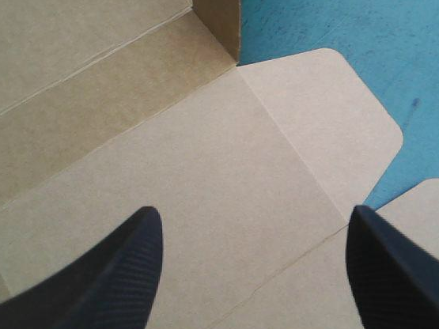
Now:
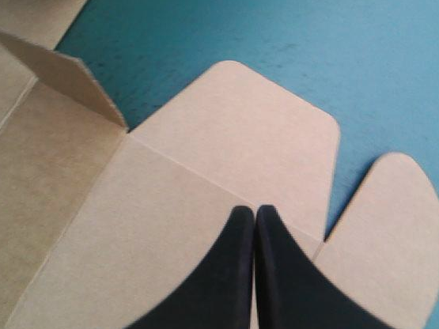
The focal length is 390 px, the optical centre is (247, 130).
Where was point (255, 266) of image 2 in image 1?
on the gripper
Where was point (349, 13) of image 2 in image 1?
out of view
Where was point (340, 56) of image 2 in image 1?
out of view
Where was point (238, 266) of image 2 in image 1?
on the gripper
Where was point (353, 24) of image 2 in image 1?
out of view
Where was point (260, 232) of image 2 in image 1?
on the gripper
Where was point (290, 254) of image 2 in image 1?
on the gripper
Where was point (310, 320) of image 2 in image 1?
on the gripper
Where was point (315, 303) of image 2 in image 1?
on the gripper
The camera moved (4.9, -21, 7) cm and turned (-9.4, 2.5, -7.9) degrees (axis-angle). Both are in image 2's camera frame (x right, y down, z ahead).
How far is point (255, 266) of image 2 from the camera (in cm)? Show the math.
Match in image 1: it moves with the camera, so can't triangulate
Depth ≈ 10.4 cm
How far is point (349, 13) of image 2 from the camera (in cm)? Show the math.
Match in image 1: out of view, so can't triangulate
Depth ≈ 35.3 cm
